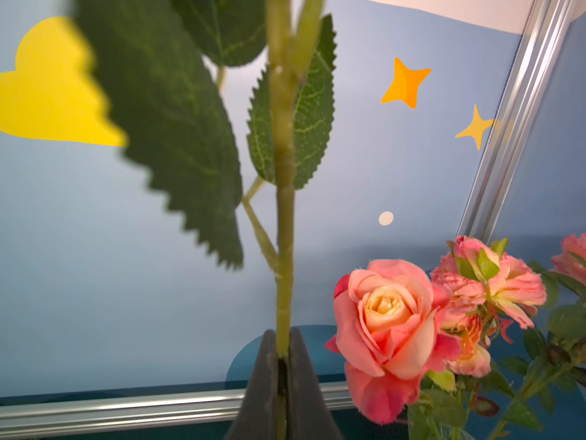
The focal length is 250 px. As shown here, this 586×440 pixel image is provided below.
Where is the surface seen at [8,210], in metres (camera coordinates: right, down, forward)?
(-0.389, -0.012, 0.309)

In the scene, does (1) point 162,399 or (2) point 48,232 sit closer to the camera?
(2) point 48,232

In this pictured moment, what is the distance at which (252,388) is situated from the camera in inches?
2.96

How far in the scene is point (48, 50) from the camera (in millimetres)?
257

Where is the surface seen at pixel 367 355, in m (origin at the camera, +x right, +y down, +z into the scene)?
(0.046, 0.079, 0.162)

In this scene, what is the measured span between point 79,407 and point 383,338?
1.727 feet

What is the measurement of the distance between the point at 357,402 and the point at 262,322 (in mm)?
321

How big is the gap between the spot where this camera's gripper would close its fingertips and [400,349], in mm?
97

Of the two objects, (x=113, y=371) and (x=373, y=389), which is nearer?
(x=373, y=389)

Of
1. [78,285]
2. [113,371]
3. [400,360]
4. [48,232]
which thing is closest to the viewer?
[400,360]

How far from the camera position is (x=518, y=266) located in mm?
229

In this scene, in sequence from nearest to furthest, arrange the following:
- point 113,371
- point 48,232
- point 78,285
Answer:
1. point 48,232
2. point 78,285
3. point 113,371

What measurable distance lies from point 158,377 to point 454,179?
0.621 meters

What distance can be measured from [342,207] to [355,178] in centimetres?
4.7

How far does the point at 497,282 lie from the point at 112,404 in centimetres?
57.1

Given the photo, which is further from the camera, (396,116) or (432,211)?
(432,211)

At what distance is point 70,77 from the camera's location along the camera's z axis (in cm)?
27.1

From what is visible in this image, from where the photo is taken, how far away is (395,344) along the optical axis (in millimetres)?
160

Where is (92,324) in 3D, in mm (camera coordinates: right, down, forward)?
(-338, 164, 398)

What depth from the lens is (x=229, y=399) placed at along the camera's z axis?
0.458 metres

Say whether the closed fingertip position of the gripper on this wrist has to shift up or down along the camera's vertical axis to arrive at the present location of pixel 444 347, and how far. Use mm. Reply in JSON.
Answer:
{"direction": "down", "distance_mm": 29}

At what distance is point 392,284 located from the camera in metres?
0.173

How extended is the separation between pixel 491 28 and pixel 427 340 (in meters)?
0.425

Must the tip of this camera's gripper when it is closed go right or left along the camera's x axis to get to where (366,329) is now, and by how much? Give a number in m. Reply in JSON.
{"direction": "right", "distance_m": 0.048}

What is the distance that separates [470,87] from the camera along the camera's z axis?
379mm

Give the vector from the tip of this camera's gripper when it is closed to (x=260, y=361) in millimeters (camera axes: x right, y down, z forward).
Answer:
(-10, -2, -12)

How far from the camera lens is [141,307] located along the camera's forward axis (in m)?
0.403
